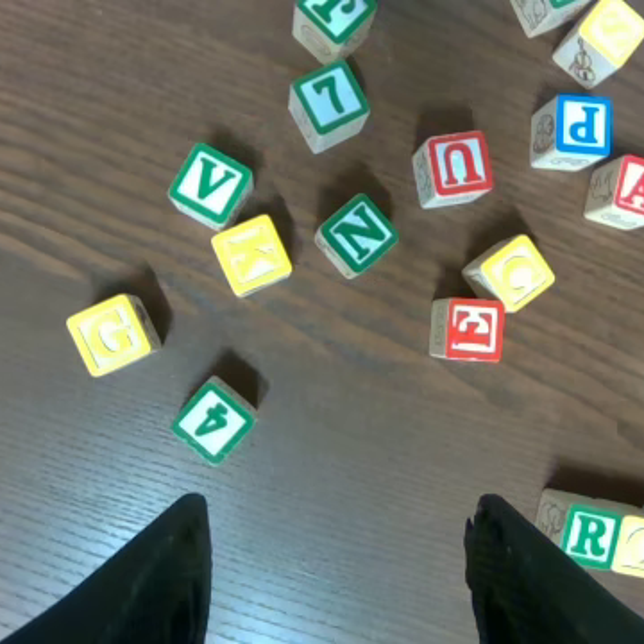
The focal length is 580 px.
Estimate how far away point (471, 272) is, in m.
0.304
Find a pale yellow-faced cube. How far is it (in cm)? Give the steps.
Pixel: (507, 274)
Opposite edges: (481, 296), (540, 252)
Size in the image = sqrt((540 - 481)**2 + (296 - 252)**2) = 74 px
Physical size ~ 3.6 cm
Distance = focal length * physical size / size in the image = 580 * 3.6 / 74 = 28.2 cm
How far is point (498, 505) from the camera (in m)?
0.086
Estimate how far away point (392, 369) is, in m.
0.314
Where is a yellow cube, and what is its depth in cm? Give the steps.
Pixel: (249, 247)
Opposite edges: (239, 226), (265, 285)
Size in the image = sqrt((265 - 239)**2 + (285 - 226)**2) = 64 px
Physical size ~ 3.0 cm
Distance = focal length * physical size / size in the image = 580 * 3.0 / 64 = 27.2 cm
